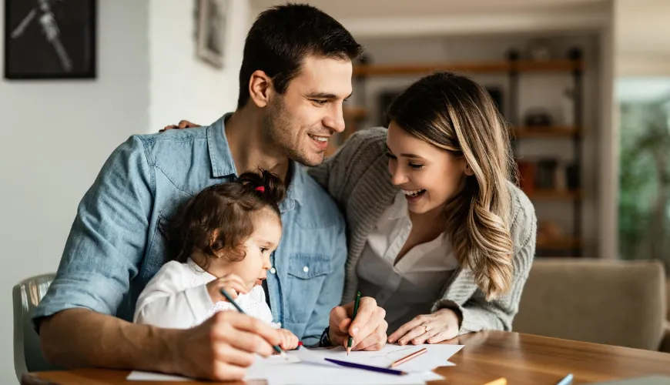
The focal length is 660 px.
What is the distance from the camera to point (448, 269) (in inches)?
69.7

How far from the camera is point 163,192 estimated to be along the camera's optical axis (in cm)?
148

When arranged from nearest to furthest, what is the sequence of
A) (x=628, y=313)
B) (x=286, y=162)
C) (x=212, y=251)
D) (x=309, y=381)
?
(x=309, y=381) → (x=212, y=251) → (x=286, y=162) → (x=628, y=313)

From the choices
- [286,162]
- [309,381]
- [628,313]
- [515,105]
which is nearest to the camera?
[309,381]

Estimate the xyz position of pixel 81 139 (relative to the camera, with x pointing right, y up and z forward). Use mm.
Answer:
(-1140, 237, 2947)

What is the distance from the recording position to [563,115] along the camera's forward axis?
22.4 feet

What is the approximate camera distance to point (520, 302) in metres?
2.68

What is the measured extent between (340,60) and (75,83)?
68.5 inches

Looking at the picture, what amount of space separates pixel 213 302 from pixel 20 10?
89.4 inches

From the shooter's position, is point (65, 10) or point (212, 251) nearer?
point (212, 251)

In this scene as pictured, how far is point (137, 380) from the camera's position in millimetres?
1008

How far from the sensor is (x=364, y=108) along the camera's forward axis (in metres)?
7.08

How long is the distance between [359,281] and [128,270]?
75 centimetres

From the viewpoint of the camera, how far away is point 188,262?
1.37 metres

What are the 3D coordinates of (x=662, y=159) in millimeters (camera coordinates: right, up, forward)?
(3975, 406, 7957)

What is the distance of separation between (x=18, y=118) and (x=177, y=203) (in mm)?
1832

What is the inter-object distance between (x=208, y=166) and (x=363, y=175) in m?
0.46

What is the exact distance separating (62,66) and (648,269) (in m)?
2.62

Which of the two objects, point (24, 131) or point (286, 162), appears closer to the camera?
point (286, 162)

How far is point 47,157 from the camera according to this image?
116 inches

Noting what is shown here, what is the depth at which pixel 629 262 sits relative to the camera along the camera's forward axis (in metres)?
2.72

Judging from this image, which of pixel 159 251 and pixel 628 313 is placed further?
pixel 628 313

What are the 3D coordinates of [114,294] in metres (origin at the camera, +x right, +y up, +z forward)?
(-0.43, -0.20, 1.29)
